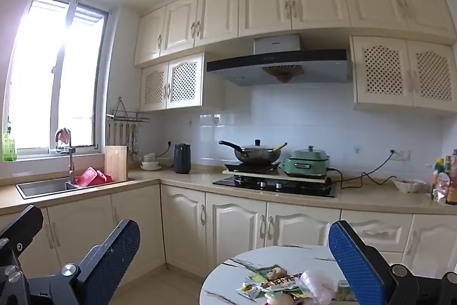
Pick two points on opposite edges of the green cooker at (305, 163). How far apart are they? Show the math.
True size ≈ 15.6 cm
Edges: (305, 177), (307, 148)
Apparent size = √((307 - 305)² + (177 - 148)²) = 29 px
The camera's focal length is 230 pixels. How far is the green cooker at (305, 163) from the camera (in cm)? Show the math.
Distance = focal length · true size / apparent size = 230 · 15.6 / 29 = 123.7 cm
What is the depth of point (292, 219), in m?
1.13
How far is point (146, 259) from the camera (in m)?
1.38
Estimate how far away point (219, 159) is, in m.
1.93
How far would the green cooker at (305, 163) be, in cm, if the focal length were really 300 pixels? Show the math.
Distance = focal length · true size / apparent size = 300 · 15.6 / 29 = 161.4 cm
